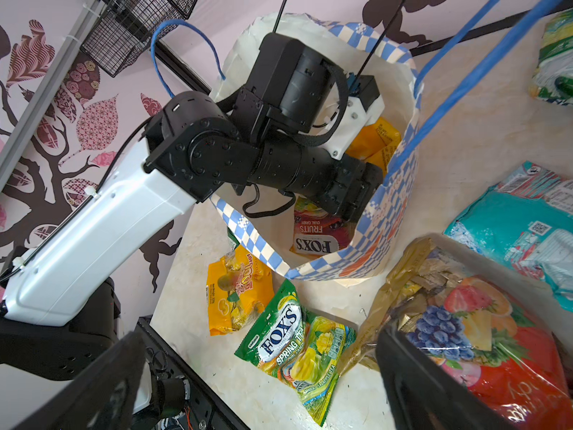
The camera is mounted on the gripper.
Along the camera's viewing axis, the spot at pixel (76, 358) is 236 millimeters out.
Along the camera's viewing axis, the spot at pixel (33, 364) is 217 millimeters out.
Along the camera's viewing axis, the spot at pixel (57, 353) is 221 millimeters out.
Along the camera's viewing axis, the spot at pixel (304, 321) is 415 millimeters out.
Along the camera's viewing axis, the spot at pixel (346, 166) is 287 millimeters out.
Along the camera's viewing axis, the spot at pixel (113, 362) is 73 millimeters out.
